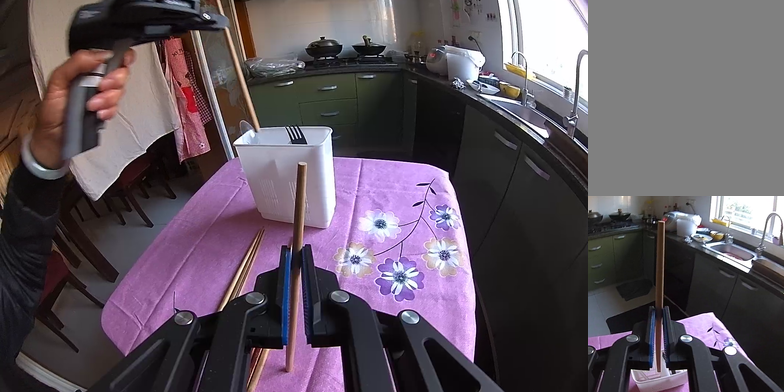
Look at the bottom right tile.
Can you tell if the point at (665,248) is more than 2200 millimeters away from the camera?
No

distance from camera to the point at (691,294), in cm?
About 132.4 centimeters

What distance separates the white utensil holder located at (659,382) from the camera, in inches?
About 9.8 inches

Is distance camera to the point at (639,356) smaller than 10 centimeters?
Yes

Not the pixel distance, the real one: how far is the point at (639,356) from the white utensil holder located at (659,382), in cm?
About 23.3 centimeters

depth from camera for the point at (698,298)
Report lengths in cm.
About 127.5 centimeters

